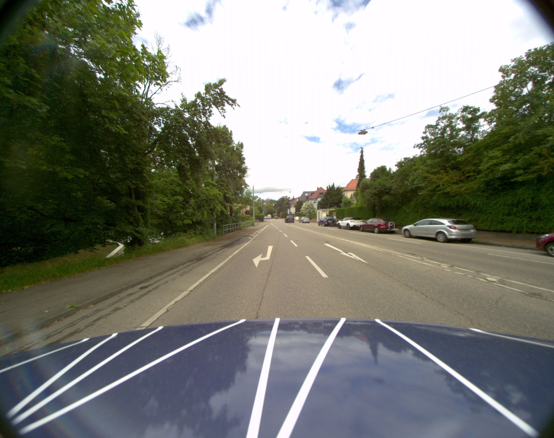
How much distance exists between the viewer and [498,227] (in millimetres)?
11373

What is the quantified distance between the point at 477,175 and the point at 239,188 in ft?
62.3

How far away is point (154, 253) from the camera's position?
8.98 m

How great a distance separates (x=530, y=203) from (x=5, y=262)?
33848mm

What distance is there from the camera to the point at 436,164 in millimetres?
15367

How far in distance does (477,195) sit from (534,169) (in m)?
3.07

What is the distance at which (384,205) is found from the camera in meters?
19.4

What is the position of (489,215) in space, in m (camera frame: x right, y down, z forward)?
(12.66, -0.36, 11.63)

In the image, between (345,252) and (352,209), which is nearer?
(345,252)

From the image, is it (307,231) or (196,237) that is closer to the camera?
(196,237)

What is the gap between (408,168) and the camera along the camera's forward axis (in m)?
18.5

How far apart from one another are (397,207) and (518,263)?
45.0 feet

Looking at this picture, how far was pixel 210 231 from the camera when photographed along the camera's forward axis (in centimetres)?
1584

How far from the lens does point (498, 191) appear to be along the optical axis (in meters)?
11.2

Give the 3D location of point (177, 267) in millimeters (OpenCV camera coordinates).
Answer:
(-3695, 1687, 7137)

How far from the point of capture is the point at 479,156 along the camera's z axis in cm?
1198

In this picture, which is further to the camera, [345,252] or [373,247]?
[373,247]

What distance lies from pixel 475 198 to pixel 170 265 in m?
17.2

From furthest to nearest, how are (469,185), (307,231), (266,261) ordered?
(307,231)
(469,185)
(266,261)

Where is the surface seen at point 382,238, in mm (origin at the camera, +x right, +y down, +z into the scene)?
(7473, 1270, 13969)

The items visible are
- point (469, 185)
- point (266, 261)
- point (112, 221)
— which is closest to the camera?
point (266, 261)

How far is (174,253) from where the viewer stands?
9617 mm

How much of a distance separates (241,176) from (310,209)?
34.3 m
